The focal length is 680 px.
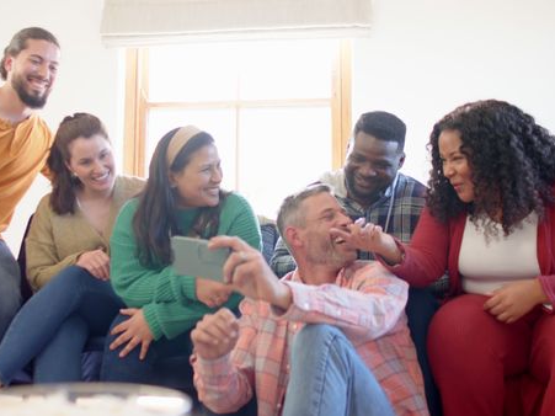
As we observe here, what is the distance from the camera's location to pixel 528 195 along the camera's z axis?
61.6 inches

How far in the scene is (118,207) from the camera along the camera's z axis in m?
2.05

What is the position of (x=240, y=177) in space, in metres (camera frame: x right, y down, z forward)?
(-0.19, -0.15, 3.48)

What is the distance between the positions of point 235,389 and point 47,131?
1.37 m

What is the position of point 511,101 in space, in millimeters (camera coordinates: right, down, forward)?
(1083, -494, 3215)

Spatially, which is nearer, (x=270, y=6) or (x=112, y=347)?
(x=112, y=347)

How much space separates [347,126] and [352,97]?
0.15 metres

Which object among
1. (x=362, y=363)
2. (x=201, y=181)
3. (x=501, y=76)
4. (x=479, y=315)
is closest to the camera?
(x=362, y=363)

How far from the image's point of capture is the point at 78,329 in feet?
5.53

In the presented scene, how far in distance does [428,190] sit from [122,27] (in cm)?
213

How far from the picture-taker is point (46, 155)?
2.28 meters

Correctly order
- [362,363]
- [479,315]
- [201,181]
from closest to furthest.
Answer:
[362,363], [479,315], [201,181]

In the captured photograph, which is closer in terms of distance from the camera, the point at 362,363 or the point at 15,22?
the point at 362,363

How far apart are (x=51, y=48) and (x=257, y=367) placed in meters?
1.34

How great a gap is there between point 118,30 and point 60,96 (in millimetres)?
450

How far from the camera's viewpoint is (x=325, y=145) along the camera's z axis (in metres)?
3.45

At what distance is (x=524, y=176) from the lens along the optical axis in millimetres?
1575

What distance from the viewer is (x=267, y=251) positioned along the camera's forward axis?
214 centimetres

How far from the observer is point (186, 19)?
3316 mm

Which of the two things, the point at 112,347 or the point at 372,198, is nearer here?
the point at 112,347

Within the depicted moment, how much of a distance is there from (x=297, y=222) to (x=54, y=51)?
113 centimetres

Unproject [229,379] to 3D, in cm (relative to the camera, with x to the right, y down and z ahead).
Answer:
(-9, 32, 128)

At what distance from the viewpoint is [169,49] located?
3.56 meters
